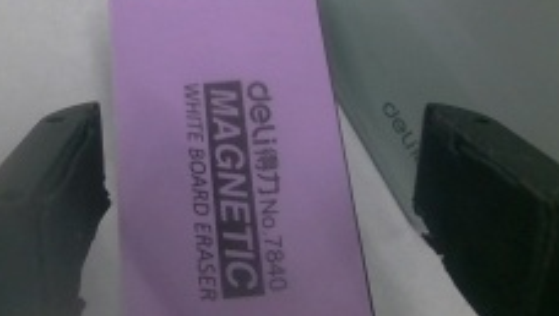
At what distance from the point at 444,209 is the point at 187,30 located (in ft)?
0.222

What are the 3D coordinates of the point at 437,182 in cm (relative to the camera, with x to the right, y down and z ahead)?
(2.6, 0.4, 9.3)

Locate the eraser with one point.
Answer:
(246,180)

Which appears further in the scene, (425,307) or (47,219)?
(425,307)

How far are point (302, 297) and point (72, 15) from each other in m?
0.101

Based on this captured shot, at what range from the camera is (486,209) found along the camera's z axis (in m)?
0.082

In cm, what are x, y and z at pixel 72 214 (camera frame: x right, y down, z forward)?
(-3.1, 0.9, 7.8)

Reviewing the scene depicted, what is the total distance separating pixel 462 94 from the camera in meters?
0.121

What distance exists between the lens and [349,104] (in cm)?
15.0

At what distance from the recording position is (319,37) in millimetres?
124

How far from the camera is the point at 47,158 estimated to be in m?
0.077

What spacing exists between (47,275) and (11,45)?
0.323ft

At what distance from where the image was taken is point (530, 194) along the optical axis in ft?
0.242

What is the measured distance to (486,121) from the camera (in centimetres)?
10.2

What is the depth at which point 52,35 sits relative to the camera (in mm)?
145

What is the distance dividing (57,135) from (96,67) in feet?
0.221

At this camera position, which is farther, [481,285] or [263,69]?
[263,69]
